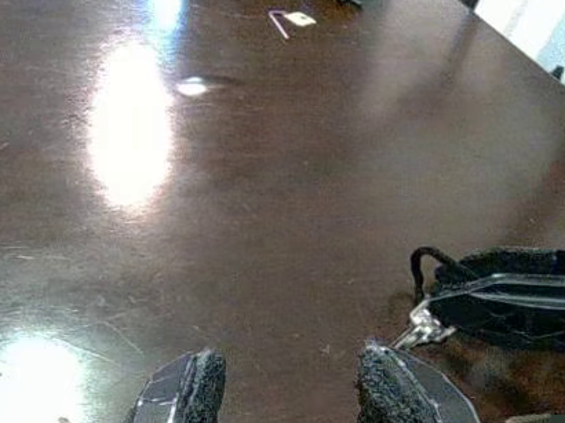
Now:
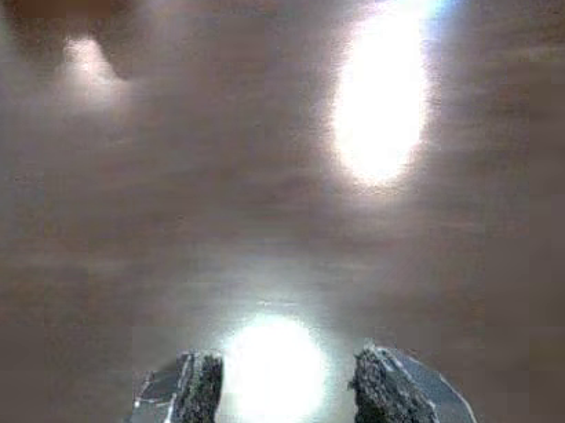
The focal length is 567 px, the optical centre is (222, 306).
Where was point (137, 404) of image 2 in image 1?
on the gripper
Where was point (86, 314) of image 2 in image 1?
out of view
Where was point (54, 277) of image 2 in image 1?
out of view
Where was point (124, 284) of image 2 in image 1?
out of view
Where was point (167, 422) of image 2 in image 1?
on the gripper
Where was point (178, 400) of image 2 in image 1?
on the gripper
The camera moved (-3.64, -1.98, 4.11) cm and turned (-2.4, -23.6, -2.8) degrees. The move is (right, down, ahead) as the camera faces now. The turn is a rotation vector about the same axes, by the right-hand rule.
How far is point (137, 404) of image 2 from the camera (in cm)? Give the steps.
In image 1: it moves with the camera, so can't triangulate
Estimated depth ≈ 9.0 cm
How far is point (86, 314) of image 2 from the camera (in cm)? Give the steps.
In image 1: out of view, so can't triangulate
Estimated depth ≈ 20.4 cm
